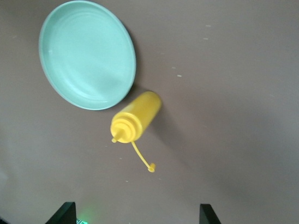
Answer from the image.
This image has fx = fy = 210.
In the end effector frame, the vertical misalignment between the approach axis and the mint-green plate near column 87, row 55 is 18.1 cm up.
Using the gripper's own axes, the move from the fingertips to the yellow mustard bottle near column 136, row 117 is 1.3 cm to the left, 6.3 cm up and 15.2 cm forward.
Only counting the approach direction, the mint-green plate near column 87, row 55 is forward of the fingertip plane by 28.0 cm.
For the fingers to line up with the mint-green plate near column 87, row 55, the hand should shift 11.9 cm to the left.
